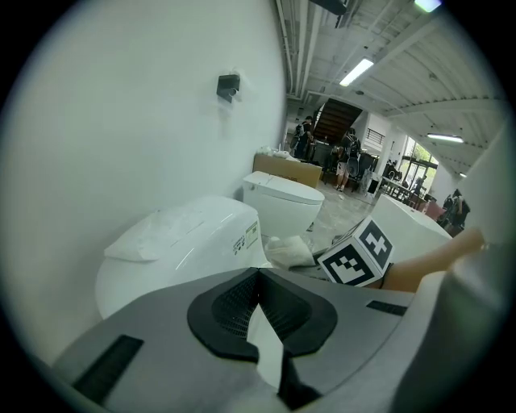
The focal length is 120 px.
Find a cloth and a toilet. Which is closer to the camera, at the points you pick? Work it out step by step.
Cloth: at (292, 250), depth ≈ 24.5 cm
Toilet: at (185, 250), depth ≈ 14.8 cm
Compare the depths: 14.8 < 24.5
Closer to the camera: toilet
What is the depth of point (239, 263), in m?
0.30
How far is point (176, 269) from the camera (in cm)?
12.7
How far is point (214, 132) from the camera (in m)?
0.58
